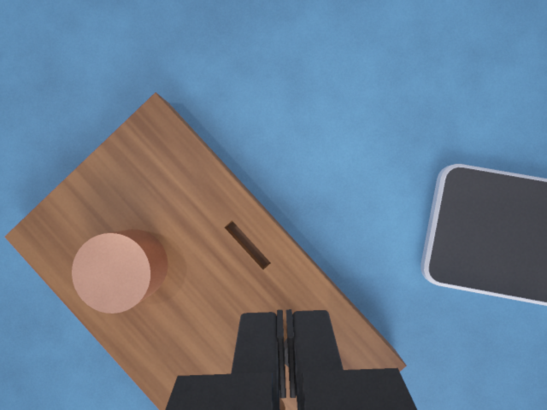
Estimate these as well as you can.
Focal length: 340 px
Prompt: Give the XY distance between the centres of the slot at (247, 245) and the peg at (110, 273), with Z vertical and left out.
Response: 66 mm.

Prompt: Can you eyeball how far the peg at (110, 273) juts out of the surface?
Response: 24 mm.

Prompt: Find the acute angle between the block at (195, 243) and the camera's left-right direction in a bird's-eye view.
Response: 47 deg.

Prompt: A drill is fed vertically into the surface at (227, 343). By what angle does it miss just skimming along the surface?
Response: 90 deg.

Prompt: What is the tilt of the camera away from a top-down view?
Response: 3 deg.

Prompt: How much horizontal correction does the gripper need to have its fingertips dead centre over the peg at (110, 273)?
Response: 87 mm.

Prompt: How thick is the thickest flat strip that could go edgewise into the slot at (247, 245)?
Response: 6 mm.

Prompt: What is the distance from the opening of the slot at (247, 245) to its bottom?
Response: 10 mm.

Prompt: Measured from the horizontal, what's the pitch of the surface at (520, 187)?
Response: 0 deg.

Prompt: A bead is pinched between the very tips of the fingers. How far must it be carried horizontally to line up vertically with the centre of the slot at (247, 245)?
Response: 31 mm.

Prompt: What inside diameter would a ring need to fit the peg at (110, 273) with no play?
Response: 40 mm.

